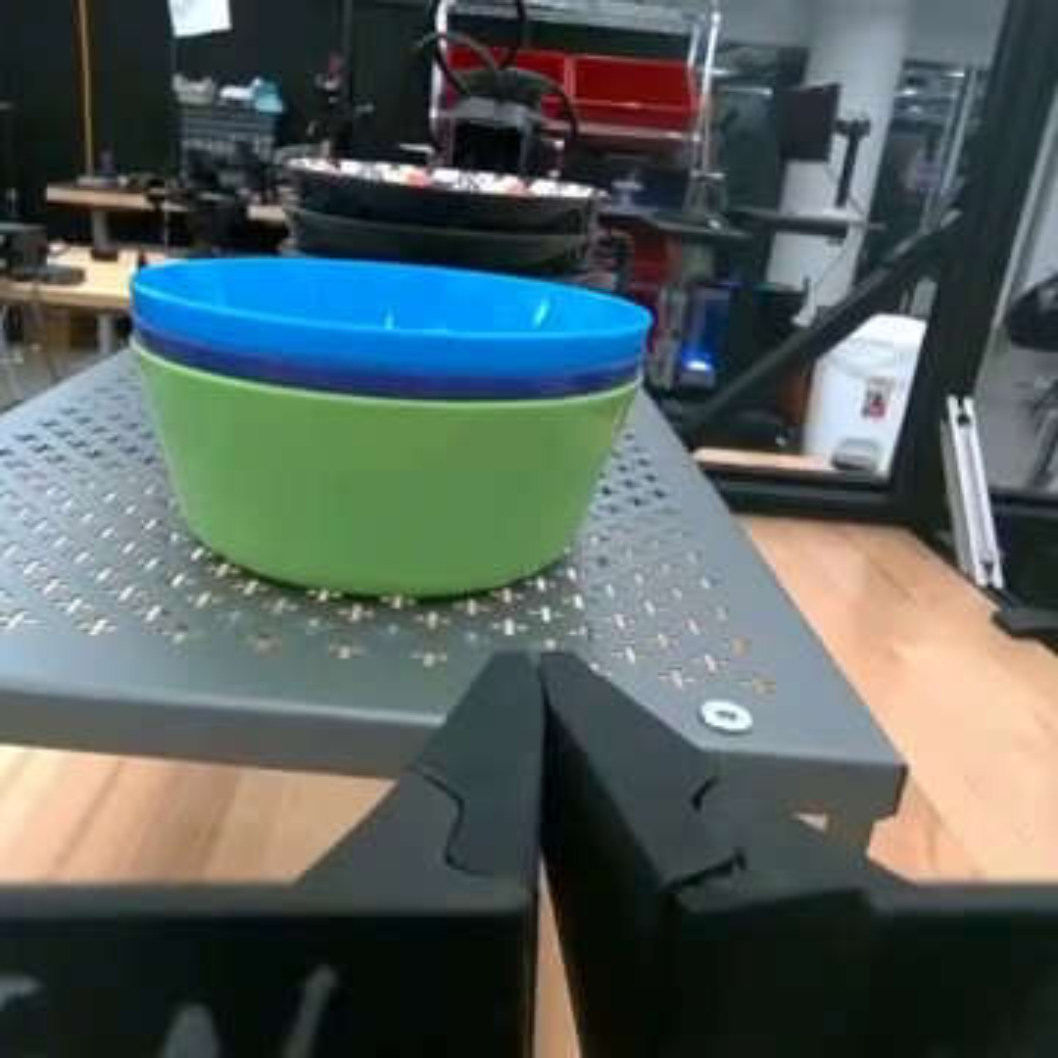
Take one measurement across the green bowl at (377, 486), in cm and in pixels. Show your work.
Actual span ~ 9.1 cm
Edge pixels: (169, 466), (588, 496)
Apparent span = sqrt((588 - 169)**2 + (496 - 466)**2) = 420 px
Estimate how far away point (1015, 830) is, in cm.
40.2
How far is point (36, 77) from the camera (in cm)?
468.8
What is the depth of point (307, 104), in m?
4.844
